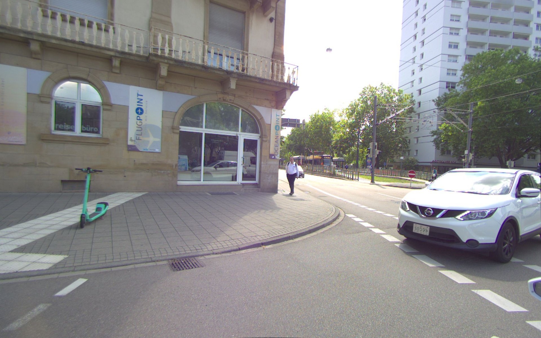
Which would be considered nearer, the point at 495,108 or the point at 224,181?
the point at 224,181

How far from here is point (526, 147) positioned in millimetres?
52555

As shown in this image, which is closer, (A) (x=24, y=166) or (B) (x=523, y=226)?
(B) (x=523, y=226)

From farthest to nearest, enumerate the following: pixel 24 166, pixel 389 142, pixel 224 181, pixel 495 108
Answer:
1. pixel 389 142
2. pixel 495 108
3. pixel 224 181
4. pixel 24 166

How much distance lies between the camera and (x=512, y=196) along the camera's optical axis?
196 inches

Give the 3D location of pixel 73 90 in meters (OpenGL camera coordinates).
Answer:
(-6.59, 2.55, -9.17)

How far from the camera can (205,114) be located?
1138cm

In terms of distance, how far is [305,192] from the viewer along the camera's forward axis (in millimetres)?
14771

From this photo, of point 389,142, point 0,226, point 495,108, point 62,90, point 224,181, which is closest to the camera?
point 0,226

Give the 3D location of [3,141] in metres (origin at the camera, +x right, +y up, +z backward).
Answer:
(-7.92, 0.83, -8.16)

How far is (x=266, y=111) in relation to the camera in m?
12.6

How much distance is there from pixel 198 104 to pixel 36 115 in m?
5.13

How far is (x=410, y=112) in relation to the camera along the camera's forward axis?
68.6m

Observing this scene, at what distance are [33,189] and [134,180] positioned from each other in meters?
2.82

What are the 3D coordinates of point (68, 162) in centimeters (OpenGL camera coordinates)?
(-662, 26, -900)

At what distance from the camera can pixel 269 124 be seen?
12688 mm

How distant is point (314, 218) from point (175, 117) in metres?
6.59

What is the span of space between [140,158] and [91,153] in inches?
58.0

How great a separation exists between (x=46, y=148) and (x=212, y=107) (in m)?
5.71

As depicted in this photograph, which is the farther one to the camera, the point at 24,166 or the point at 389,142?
the point at 389,142

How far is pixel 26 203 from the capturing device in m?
6.94

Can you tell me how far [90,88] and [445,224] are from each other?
10.9 meters

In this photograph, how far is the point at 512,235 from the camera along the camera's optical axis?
4835 millimetres
